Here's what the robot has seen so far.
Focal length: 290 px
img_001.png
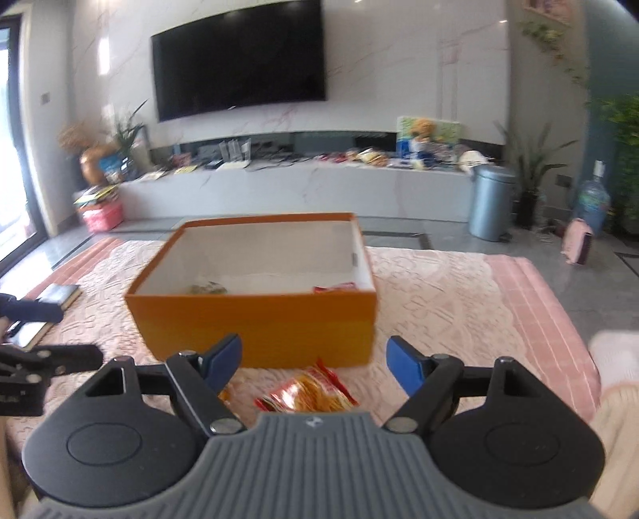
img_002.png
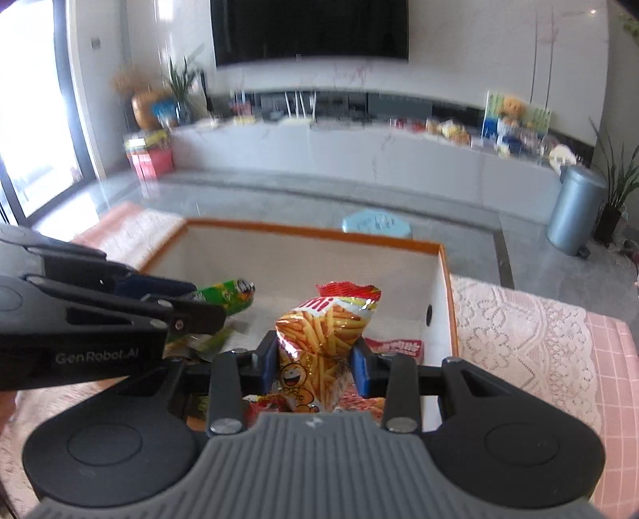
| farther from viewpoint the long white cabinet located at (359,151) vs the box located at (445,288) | the long white cabinet |
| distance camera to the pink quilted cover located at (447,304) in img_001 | 43.9 centimeters |
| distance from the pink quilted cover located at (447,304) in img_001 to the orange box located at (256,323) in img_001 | 30.1 centimeters |
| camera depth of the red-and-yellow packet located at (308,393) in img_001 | 26.5 centimeters |
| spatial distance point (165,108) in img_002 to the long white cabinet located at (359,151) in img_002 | 143.4 centimeters |
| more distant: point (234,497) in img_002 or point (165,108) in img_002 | point (165,108) in img_002 |
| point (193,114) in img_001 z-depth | 165.2 centimeters |
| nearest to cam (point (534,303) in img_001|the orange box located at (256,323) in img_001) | the orange box located at (256,323) in img_001 |
